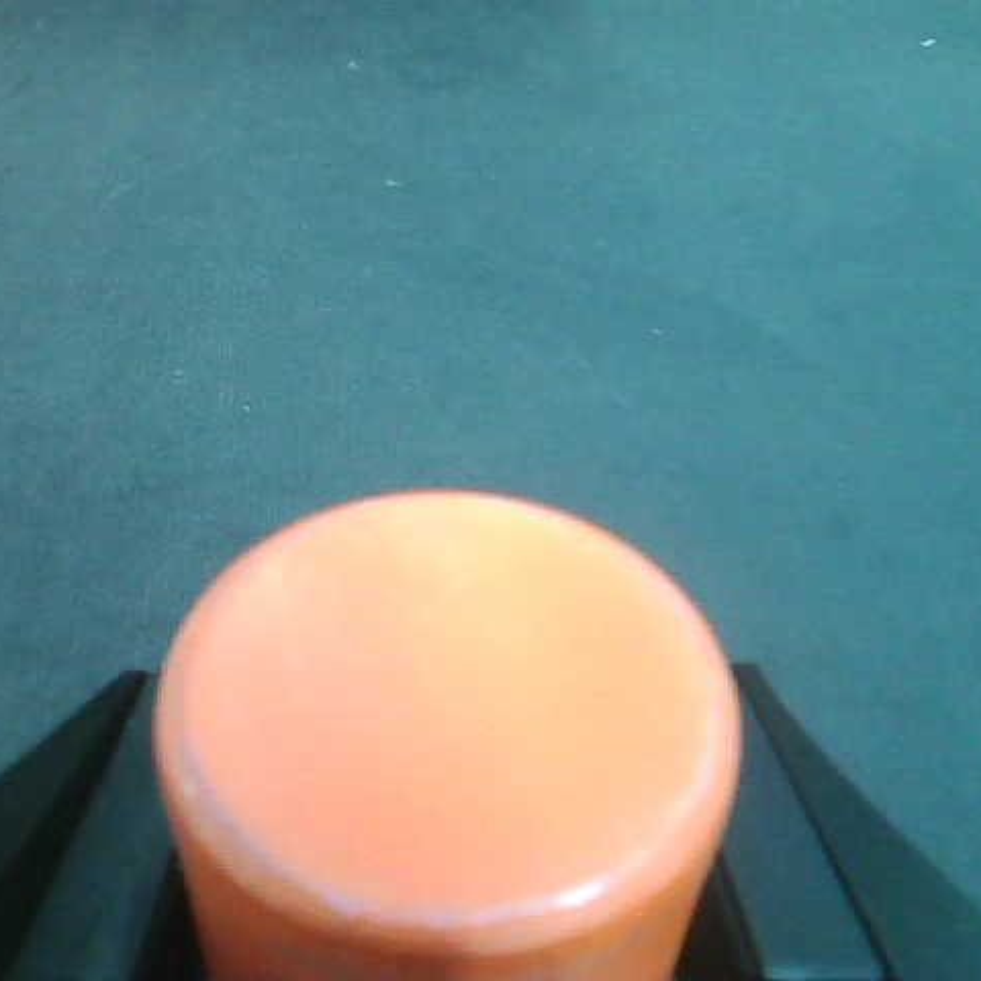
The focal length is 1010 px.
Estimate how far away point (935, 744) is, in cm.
37.6
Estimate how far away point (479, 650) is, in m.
0.08
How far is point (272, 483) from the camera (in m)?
0.43
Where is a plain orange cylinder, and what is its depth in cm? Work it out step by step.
Pixel: (448, 720)
Edge pixels: (156, 735), (738, 735)
Size in the image = 738 − 156 = 582 px
Actual size ≈ 4.4 cm
Distance from the camera = focal length × actual size / size in the image = 1010 × 4.4 / 582 = 7.6 cm
